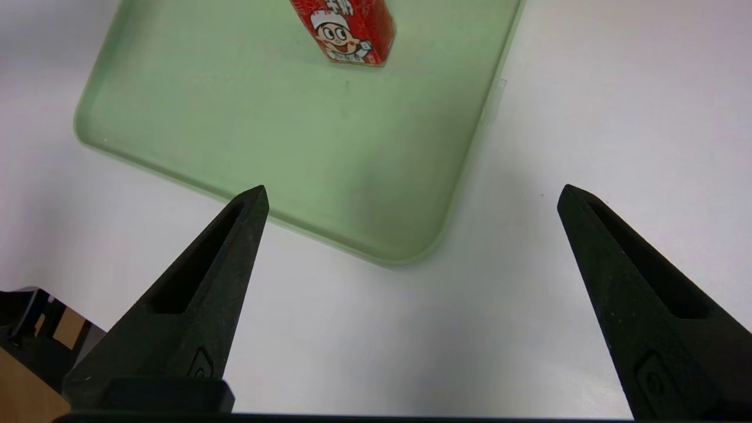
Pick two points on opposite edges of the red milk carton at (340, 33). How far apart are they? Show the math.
Real size ≈ 6.0 cm
Edge pixels: (311, 33), (394, 33)
Size in the image = 394 − 311 = 83 px
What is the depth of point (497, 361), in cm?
22.4
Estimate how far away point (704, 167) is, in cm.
20.8
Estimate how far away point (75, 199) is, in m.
0.37
